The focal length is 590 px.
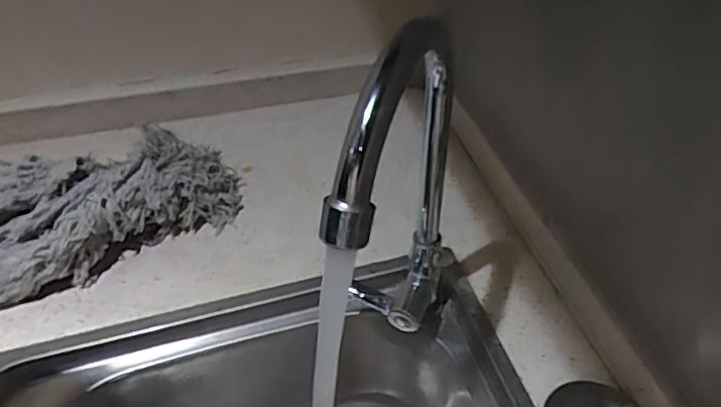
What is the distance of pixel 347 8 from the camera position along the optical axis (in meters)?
0.689

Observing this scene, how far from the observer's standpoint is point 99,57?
71.3 centimetres

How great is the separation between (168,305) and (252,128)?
0.259 metres

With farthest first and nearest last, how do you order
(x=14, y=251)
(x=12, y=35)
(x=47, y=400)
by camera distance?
(x=12, y=35), (x=14, y=251), (x=47, y=400)

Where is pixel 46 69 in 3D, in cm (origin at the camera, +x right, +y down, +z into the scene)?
(-35.2, -15.1, 70.7)

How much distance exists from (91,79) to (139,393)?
0.375 meters

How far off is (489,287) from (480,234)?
69mm

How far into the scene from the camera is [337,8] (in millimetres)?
687

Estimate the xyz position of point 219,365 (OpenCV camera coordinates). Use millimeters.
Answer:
(-128, 148, 552)

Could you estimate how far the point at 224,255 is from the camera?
59.8 cm

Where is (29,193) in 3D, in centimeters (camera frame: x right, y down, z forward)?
(-28.8, -0.8, 54.6)

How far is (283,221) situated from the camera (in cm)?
62.6

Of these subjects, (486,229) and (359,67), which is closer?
(486,229)

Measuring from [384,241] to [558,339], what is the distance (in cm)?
18.9

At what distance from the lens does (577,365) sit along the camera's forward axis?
486 mm

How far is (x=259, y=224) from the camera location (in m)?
0.624

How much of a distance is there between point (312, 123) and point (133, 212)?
0.245m

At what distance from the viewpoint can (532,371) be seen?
0.481 m

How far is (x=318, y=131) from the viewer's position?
2.359 feet

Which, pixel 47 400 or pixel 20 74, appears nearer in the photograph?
pixel 47 400

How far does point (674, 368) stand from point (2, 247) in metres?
0.569

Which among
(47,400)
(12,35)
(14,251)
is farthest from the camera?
(12,35)

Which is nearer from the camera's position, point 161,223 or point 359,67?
point 161,223
